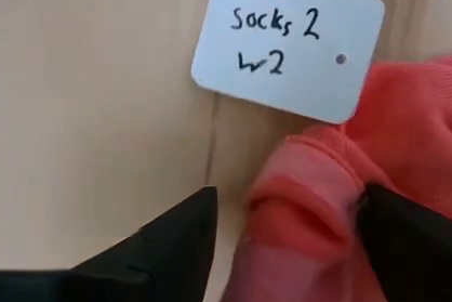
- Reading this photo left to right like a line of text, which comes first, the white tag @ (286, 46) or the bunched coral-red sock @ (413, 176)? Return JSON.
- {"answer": "the white tag"}
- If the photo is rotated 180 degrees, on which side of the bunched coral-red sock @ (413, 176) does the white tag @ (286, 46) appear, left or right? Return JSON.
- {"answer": "right"}
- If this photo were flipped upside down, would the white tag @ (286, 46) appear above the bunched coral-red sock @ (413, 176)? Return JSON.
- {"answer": "no"}
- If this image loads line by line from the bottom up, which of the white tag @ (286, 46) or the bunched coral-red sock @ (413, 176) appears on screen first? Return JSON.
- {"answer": "the bunched coral-red sock"}
